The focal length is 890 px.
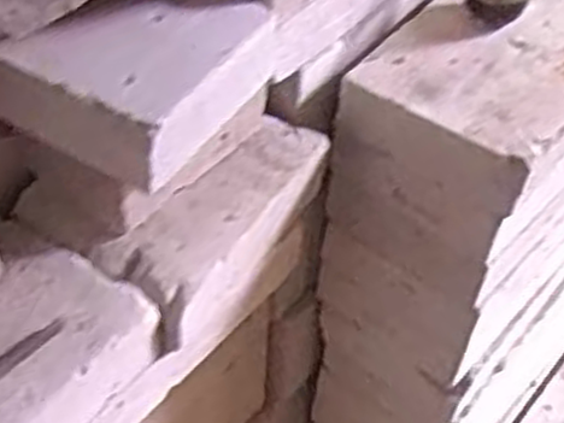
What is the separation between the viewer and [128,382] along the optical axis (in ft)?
2.444

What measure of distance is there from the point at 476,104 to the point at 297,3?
20.4cm

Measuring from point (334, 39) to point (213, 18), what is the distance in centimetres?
18.0

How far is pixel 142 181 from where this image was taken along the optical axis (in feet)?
2.237

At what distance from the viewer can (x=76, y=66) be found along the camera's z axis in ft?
2.324

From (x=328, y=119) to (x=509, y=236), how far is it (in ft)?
0.692

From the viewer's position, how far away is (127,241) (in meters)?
0.770

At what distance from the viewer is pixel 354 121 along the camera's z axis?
2.985 feet

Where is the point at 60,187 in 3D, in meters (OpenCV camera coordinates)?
(-0.196, -0.021, 0.767)

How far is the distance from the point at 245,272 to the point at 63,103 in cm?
24.2

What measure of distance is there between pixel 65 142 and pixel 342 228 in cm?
45.2

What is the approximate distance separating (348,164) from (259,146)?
0.152 metres

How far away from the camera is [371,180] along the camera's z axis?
0.967 m

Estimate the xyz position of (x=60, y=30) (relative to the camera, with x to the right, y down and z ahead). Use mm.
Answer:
(-187, -153, 725)

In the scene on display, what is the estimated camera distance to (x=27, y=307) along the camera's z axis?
27.94 inches

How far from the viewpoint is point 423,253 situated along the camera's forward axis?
0.999 meters

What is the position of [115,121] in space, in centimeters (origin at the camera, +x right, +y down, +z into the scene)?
(-12.6, -6.8, 65.6)

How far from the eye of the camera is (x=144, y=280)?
0.746 meters
